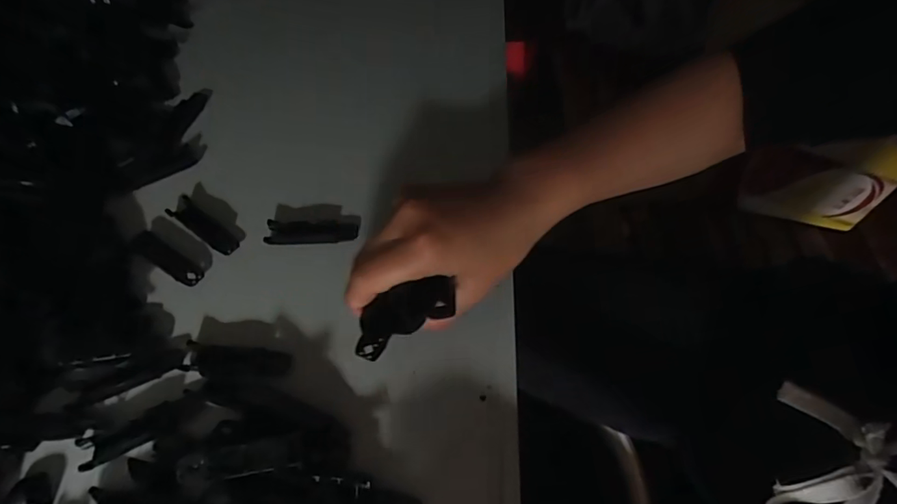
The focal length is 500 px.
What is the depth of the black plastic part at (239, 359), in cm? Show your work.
Opposite edges: (190, 357), (291, 368)
Actual size ≈ 6.2 cm
Size in the image = √((291 − 190)² + (368 − 357)²) = 102 px
Distance = focal length × actual size / size in the image = 500 × 6.2 / 102 = 30.4 cm
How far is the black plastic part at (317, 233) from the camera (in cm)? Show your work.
Opposite edges: (264, 237), (357, 236)
Actual size ≈ 6.8 cm
Size in the image = √((357 − 264)² + (237 − 236)²) = 93 px
Distance = focal length × actual size / size in the image = 500 × 6.8 / 93 = 36.6 cm
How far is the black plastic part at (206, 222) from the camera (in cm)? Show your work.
Opposite edges: (180, 197), (239, 246)
Actual size ≈ 5.5 cm
Size in the image = √((239 − 180)² + (246 − 197)²) = 77 px
Distance = focal length × actual size / size in the image = 500 × 5.5 / 77 = 35.7 cm
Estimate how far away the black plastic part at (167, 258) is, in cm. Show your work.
Opposite edges: (134, 236), (198, 282)
Actual size ≈ 5.5 cm
Size in the image = √((198 − 134)² + (282 − 236)²) = 79 px
Distance = focal length × actual size / size in the image = 500 × 5.5 / 79 = 34.8 cm
